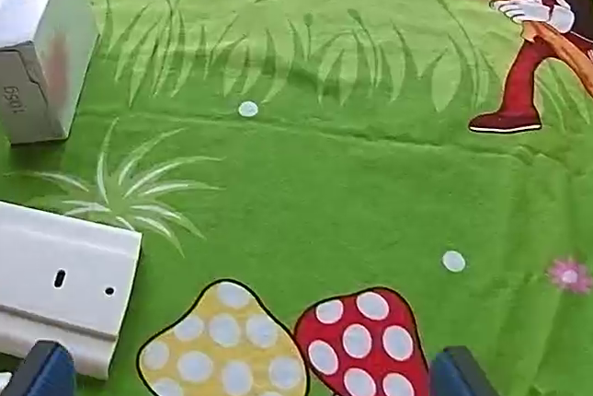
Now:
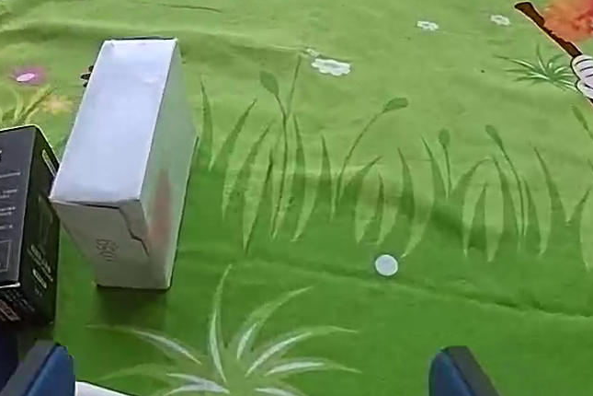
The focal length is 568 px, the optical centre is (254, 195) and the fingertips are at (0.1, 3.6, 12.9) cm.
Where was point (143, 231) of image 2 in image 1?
[39, 74]
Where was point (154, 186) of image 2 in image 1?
[49, 41]
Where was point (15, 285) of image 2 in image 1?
out of view
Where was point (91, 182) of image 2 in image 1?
out of view
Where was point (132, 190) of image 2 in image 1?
[27, 35]
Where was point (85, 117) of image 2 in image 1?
out of view
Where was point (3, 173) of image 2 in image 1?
out of view
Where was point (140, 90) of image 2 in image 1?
out of view
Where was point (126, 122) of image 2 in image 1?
out of view
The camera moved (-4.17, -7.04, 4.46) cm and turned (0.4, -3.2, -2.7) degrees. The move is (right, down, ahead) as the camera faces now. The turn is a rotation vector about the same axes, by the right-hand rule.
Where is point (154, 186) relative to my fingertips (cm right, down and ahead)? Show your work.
Same point in image 1: (49, 41)
Lens distortion: too large to triangulate
Depth ≈ 20.7 cm
Right of the camera = (x − centre x) × depth ÷ focal length = (154 − 254) × 20.7 ÷ 568 = -3.6 cm
Down from the camera = (y − centre y) × depth ÷ focal length = (186 − 195) × 20.7 ÷ 568 = -0.3 cm
From the fingertips = (right, down, depth) − fingertips = (-3.6, -0.3, 20.7) − (0.1, 3.6, 12.9) = (-3.7, -3.9, 7.8) cm
Would closing now pinch that exact spot? no
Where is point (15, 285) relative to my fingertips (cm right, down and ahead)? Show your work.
Same point in image 1: out of view, so can't triangulate
Depth ≈ 20.2 cm
Right of the camera ≈ -9.2 cm
Down from the camera ≈ 3.4 cm
From the fingertips = (right, down, depth) − fingertips = (-9.2, 3.4, 20.2) − (0.1, 3.6, 12.9) = (-9.3, -0.2, 7.3) cm
Would closing now pinch that exact spot? no
